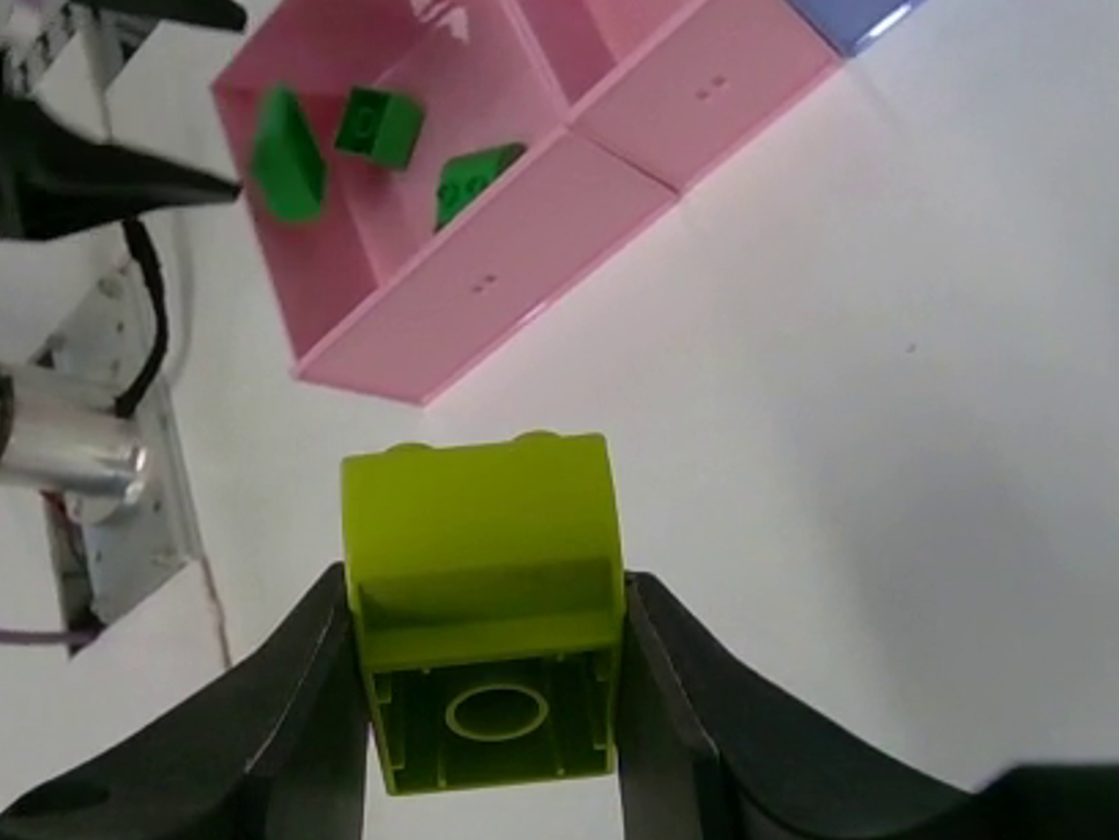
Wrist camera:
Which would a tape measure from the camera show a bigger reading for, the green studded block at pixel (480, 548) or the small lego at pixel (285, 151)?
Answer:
the small lego
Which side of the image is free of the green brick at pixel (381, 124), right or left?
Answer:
right
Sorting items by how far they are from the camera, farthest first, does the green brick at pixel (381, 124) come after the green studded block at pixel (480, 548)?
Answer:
no
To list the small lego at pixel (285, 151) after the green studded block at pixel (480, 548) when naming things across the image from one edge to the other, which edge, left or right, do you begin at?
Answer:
right
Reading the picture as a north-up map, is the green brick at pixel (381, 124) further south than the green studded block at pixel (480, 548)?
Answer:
no
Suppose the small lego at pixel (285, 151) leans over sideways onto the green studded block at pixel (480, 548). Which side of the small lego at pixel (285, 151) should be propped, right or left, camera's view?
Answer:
right
